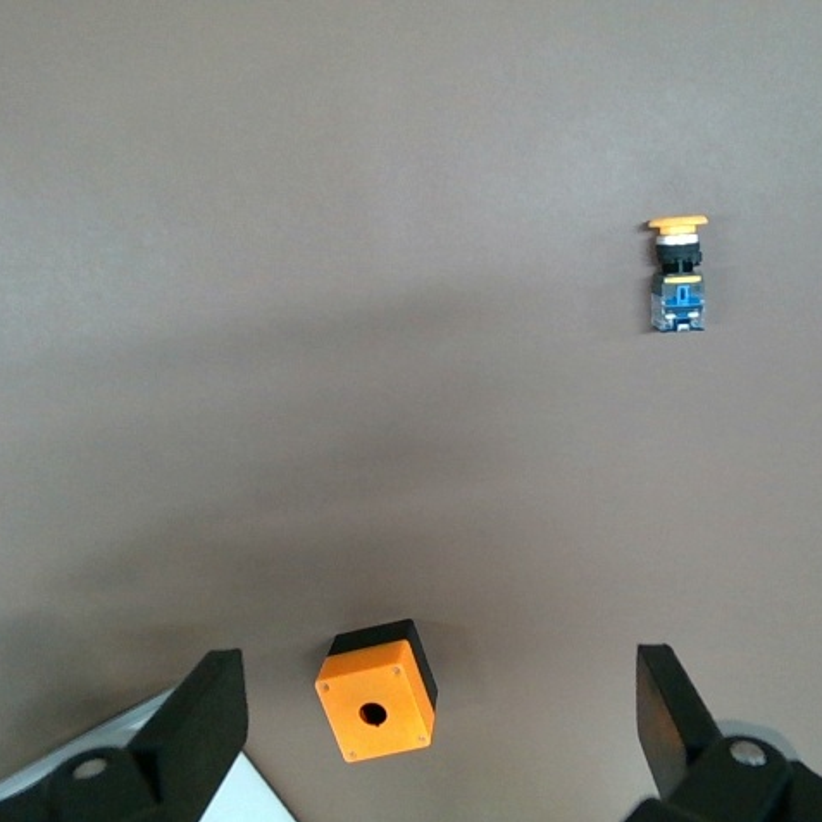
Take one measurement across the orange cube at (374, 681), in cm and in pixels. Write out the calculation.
Actual size ≈ 10.0 cm
Edge pixels: (362, 630), (392, 756)
Apparent size = √((392 − 362)² + (756 − 630)²) = 130 px
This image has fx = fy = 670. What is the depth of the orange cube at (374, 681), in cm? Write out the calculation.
Distance = focal length × actual size / apparent size = 670 × 10.0 / 130 = 51.5 cm
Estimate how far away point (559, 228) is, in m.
0.477
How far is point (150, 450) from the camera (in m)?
0.533
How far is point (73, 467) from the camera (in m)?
0.539
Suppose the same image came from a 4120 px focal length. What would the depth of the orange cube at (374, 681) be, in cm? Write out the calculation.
Distance = focal length × actual size / apparent size = 4120 × 10.0 / 130 = 316.9 cm
